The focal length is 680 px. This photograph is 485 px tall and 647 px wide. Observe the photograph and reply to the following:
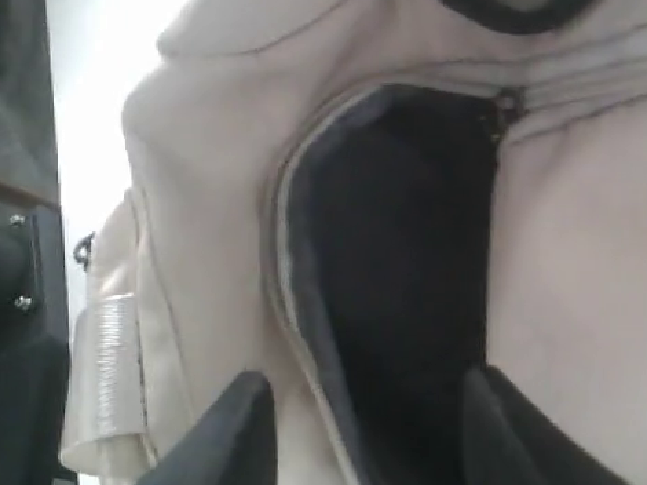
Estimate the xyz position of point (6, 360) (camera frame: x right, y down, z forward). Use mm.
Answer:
(-194, 72, 428)

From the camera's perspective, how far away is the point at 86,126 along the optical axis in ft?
1.722

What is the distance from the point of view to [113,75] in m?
0.536

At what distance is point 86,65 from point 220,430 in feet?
1.740

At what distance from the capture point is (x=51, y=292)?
0.435m

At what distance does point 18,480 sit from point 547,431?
1.370 feet

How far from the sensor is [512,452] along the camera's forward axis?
0.087 metres

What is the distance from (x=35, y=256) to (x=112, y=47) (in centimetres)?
20.1

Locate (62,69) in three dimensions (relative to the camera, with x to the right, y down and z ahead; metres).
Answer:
(-0.218, -0.145, 0.584)

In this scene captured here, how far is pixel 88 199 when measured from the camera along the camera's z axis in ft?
1.572

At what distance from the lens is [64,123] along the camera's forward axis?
54.4 cm

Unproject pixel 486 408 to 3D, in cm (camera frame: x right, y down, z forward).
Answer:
(2.4, 2.4, 9.9)

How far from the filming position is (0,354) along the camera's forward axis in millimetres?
430

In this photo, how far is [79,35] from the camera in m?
0.597

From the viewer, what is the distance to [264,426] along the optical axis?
0.109 m
